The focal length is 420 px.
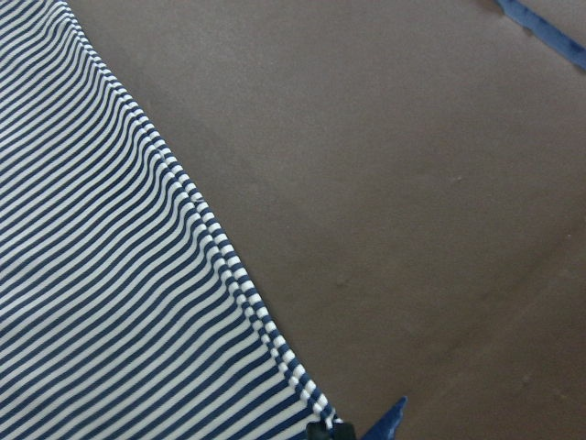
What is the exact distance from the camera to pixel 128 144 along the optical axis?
22.4 cm

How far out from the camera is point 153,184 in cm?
21.5

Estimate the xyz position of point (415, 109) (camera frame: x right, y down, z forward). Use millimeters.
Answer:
(62, -56, 216)

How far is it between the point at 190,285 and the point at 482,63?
0.183 metres

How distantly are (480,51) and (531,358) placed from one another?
15.1 centimetres

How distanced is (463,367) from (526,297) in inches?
1.64

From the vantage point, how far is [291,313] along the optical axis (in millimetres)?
199

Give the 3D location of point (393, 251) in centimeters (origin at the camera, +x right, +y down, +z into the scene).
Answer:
(4.7, 1.6, 19.9)

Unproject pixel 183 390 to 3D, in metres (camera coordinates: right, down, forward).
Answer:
(-0.048, 0.075, 0.185)

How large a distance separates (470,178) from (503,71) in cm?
6.0

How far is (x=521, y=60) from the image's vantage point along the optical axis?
21.5 centimetres

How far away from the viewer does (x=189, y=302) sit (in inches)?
7.70

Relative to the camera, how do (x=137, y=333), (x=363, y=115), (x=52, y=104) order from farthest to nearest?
(x=52, y=104) → (x=363, y=115) → (x=137, y=333)

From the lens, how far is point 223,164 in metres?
0.223

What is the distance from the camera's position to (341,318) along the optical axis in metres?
0.195

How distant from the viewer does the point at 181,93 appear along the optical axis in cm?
23.8

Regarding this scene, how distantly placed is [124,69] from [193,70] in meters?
0.043

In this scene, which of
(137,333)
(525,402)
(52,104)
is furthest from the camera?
(52,104)

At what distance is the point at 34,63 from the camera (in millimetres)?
253

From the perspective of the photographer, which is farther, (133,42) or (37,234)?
(133,42)

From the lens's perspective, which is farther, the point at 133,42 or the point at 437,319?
the point at 133,42

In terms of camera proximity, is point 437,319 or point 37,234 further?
point 37,234

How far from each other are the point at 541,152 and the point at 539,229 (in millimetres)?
38
